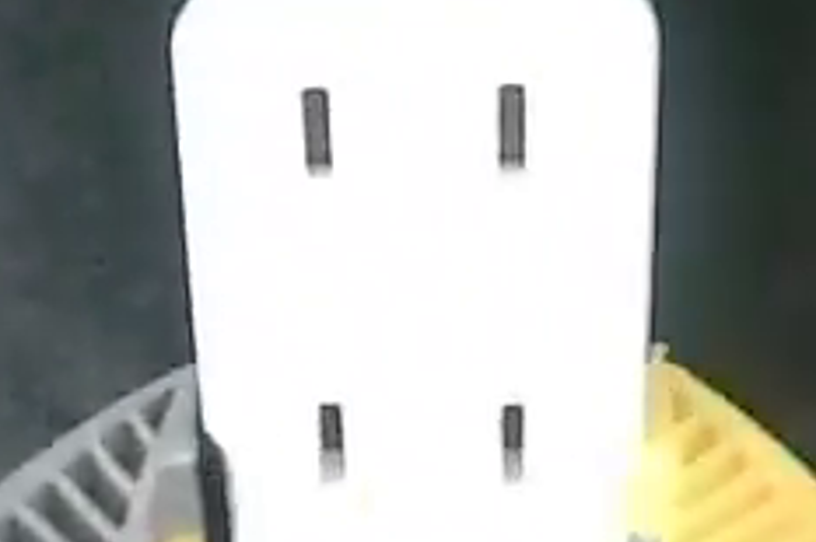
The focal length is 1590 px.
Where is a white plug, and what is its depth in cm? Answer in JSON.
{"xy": [415, 99], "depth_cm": 9.6}
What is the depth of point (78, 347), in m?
0.125
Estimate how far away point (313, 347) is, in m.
0.102
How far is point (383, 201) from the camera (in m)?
0.098
